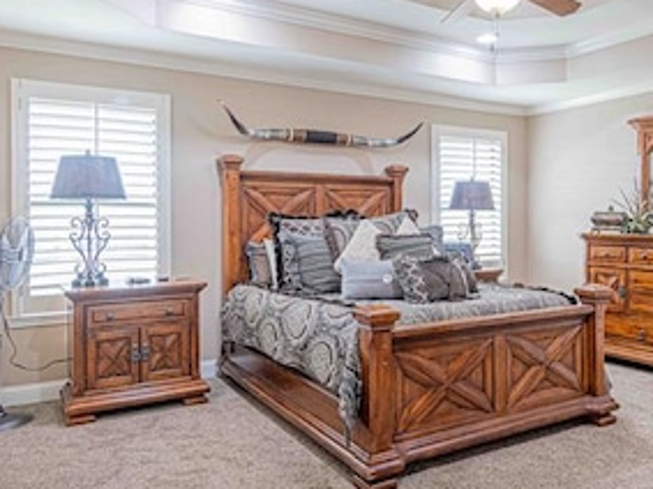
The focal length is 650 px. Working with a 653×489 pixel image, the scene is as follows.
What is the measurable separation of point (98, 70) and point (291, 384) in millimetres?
2639

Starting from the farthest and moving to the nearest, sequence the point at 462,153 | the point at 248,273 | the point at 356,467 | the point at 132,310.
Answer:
the point at 462,153
the point at 248,273
the point at 132,310
the point at 356,467

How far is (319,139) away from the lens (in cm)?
534

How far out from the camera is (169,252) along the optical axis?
16.1ft

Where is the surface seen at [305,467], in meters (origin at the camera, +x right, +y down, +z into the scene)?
(-0.09, 1.10, 3.26)

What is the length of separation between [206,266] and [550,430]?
277 cm

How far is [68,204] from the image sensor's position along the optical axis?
15.1ft

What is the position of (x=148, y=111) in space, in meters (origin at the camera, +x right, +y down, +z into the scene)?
(-1.29, -0.98, 4.84)

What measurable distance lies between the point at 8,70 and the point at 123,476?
2816mm

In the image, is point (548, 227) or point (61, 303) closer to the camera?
point (61, 303)

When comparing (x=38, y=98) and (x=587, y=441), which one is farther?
(x=38, y=98)

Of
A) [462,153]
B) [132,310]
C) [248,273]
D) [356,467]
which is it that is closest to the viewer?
[356,467]

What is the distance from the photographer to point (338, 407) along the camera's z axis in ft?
10.9

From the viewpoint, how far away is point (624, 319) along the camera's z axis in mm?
5157

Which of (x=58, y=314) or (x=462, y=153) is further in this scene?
(x=462, y=153)

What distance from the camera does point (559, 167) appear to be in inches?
251

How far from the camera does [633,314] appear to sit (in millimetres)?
5085

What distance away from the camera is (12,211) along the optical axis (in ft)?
14.7

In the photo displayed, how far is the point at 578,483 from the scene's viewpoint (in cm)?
295

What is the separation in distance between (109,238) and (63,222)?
0.32m

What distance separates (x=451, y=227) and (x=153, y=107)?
3.05 meters

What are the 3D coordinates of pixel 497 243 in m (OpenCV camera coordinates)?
(1.79, -0.02, 6.59)

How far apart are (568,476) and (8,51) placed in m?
4.27
